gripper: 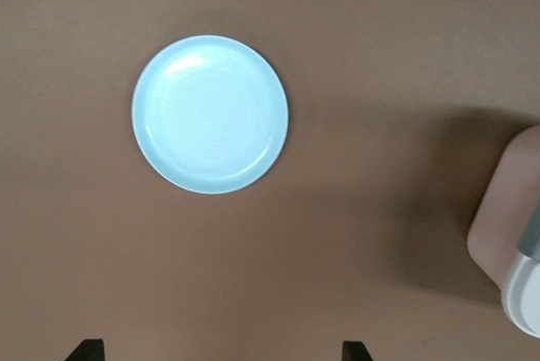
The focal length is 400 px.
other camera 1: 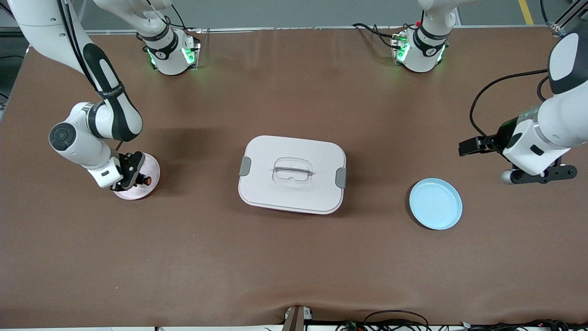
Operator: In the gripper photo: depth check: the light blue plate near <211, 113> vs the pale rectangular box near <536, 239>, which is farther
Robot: The more distant is the light blue plate.
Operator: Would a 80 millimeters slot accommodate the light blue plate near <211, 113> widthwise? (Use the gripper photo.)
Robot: No
